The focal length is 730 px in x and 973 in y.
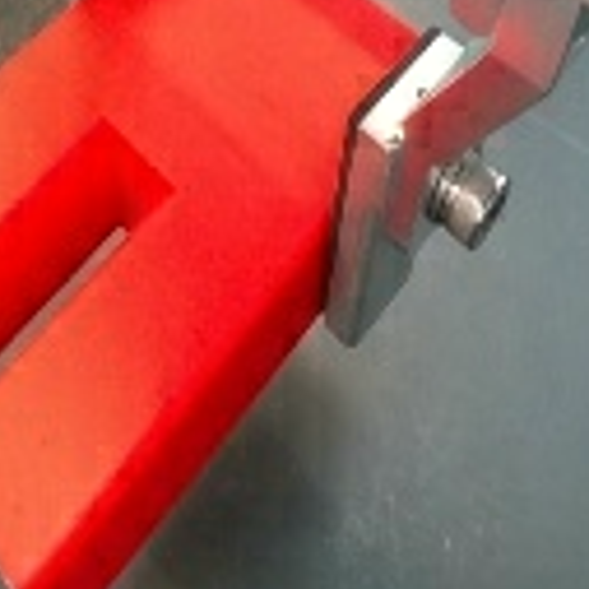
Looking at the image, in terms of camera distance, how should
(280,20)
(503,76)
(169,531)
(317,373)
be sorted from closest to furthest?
1. (503,76)
2. (280,20)
3. (169,531)
4. (317,373)

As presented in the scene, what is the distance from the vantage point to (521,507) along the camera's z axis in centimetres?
18.0

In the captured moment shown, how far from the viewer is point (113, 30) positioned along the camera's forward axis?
5.53 inches

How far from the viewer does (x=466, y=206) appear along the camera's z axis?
116mm

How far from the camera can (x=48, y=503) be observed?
0.331 ft

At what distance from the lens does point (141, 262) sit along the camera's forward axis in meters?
0.12

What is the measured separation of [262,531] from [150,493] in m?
0.07

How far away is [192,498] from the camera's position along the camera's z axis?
17.4cm

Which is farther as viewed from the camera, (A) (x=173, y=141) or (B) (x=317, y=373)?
(B) (x=317, y=373)

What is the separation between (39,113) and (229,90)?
0.04 meters

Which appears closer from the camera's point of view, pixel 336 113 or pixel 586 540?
pixel 336 113

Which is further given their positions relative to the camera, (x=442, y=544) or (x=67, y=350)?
(x=442, y=544)

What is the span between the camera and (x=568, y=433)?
0.19 meters

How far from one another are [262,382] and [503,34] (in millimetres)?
58

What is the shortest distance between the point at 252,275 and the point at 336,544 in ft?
0.24

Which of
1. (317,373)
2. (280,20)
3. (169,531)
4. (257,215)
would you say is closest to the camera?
(257,215)

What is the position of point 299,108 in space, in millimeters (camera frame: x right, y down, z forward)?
(1, -26, 135)

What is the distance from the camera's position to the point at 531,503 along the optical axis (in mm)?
181

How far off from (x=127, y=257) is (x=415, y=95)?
5.0 centimetres

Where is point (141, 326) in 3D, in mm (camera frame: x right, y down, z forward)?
(-25, 4, 114)

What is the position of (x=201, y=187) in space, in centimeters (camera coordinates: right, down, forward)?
(-1.6, -1.4, 12.6)

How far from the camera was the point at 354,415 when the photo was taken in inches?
7.35
